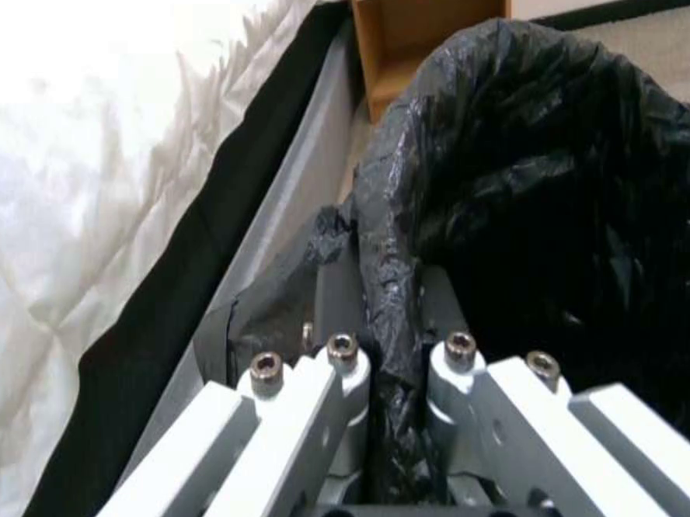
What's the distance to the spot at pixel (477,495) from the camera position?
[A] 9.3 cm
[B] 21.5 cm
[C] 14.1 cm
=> [A] 9.3 cm
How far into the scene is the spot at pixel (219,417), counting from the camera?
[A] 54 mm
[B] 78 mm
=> [B] 78 mm
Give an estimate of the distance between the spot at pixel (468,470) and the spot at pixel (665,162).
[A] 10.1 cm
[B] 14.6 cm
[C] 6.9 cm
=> [B] 14.6 cm
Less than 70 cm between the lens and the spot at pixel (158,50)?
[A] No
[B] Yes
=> [B] Yes
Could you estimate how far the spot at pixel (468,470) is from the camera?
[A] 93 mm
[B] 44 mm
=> [A] 93 mm
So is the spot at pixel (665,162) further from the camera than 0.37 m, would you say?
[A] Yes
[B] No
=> [B] No
